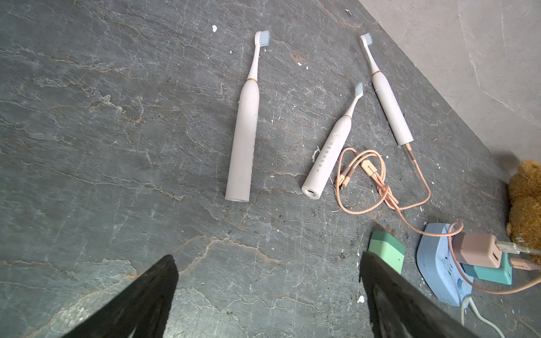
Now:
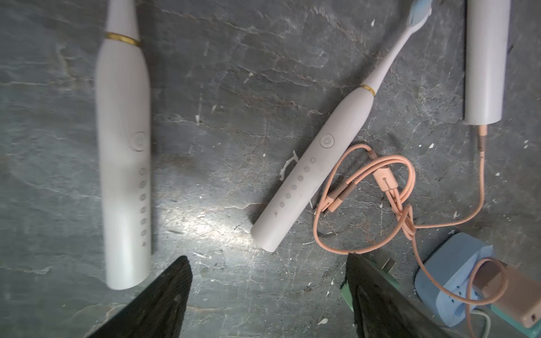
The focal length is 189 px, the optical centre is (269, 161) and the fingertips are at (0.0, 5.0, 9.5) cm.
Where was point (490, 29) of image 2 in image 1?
[390, 101]
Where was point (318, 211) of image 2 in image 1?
[337, 185]
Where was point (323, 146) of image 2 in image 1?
[334, 137]
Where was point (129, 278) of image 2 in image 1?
[244, 194]
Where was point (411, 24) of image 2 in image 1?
[357, 94]
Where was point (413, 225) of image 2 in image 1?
[395, 200]
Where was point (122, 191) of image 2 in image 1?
[247, 137]
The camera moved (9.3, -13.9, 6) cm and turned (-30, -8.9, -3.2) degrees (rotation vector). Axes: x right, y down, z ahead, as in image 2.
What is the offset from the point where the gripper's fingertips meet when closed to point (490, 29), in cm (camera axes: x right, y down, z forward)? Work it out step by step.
In image 1: (390, 101)
Lens distortion: small
Without the rotation = (390, 101) rotated by (30, 8.9, 3.2) degrees = (516, -59)
Disparity in y = -59 - 29 = -88 px
Pixels from centre = -59 - 161 = -220 px
Depth = (focal length * move down - pixels from centre * move ahead) / disparity = (189 * (-13.9) - (-220) * 6) / (-88) = (-2627.1 - (-1320)) / (-88) = -1307.1 / (-88) = 14.9 cm
Right of the camera: about 17.5 cm
Down from the camera: about -9.8 cm
From the fingertips = (right, down, depth) - fingertips = (17.5, -9.8, 14.9) - (0.0, 5.0, 9.5) = (17.5, -14.8, 5.4) cm
Between the fingers? no
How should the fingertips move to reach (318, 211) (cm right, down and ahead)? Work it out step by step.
In image 1: (337, 185)
Lens distortion: small
Without the rotation = (337, 185) rotated by (30, 8.9, 3.2) degrees = (381, 85)
Disparity in y = 85 - 211 = -126 px
Pixels from centre = 85 - 161 = -76 px
Depth = (focal length * move down - pixels from centre * move ahead) / disparity = (189 * (-13.9) - (-76) * 6) / (-126) = (-2627.1 - (-456)) / (-126) = -2171.1 / (-126) = 17.2 cm
Right of the camera: about 4.4 cm
Down from the camera: about 4.2 cm
From the fingertips = (right, down, depth) - fingertips = (4.4, 4.2, 17.2) - (0.0, 5.0, 9.5) = (4.4, -0.8, 7.7) cm
Between the fingers? no
